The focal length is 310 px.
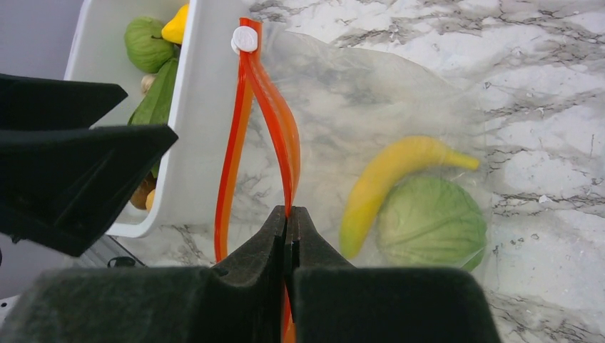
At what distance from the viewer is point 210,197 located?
1.444 feet

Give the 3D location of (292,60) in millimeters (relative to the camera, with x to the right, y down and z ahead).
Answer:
(-20, -177, 483)

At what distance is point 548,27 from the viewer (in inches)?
12.69

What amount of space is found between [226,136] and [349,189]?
0.673 feet

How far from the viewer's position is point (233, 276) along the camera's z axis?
69mm

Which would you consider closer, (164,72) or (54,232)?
(54,232)

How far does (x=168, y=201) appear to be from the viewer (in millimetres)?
362

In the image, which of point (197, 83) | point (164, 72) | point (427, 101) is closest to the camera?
point (427, 101)

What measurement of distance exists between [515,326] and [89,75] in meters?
0.718

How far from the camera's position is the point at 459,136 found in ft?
1.126

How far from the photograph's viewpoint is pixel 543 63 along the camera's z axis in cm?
31.8

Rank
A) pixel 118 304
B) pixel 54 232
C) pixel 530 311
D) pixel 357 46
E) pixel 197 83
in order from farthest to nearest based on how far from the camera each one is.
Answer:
1. pixel 357 46
2. pixel 197 83
3. pixel 530 311
4. pixel 54 232
5. pixel 118 304

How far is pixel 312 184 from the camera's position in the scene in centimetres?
42.0

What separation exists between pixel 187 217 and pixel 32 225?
0.879 feet

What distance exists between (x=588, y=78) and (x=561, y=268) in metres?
0.184

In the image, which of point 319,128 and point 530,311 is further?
point 319,128

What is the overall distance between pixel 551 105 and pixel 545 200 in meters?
0.097

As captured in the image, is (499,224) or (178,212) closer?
(499,224)

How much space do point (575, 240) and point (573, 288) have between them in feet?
0.138

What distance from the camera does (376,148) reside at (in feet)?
1.271

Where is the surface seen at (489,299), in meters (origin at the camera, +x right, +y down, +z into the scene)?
(0.181, 0.123, 0.300)

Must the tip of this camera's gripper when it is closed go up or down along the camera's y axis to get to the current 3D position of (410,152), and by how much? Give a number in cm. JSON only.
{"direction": "up", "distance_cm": 3.9}

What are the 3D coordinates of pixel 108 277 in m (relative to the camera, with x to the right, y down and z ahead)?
(-0.021, 0.011, 0.033)

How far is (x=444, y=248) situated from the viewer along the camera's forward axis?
0.839ft

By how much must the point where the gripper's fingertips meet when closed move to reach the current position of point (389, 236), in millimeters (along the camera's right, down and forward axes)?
(83, 39, 129)

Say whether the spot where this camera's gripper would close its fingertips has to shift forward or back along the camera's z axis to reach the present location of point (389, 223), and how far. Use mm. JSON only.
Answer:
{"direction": "forward", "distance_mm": 131}

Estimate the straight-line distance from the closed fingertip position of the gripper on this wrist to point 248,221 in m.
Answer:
0.324
